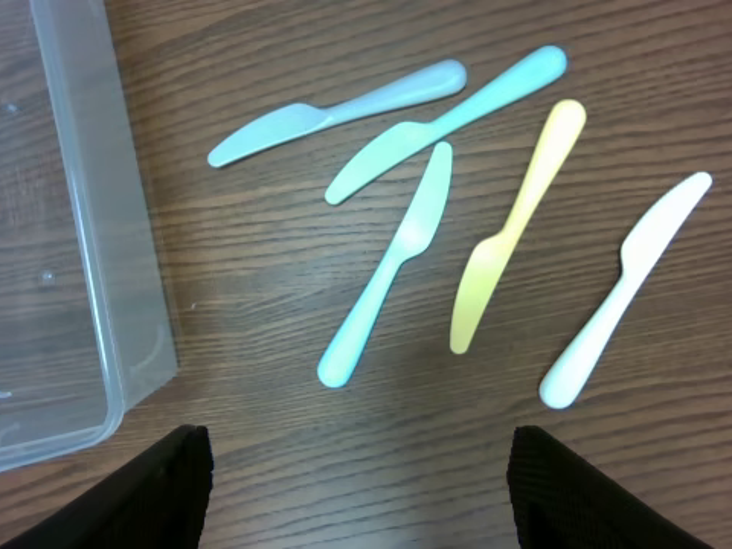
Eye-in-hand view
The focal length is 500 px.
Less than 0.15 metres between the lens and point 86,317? no
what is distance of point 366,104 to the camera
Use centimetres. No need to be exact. Depth: 32 centimetres.
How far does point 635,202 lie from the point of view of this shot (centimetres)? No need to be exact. It's about 32 centimetres away.
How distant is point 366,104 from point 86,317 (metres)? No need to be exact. My estimate is 0.24 metres.
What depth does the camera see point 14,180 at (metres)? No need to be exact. Point 14,180 sits about 0.33 metres away.
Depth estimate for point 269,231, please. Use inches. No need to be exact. Around 13 inches.
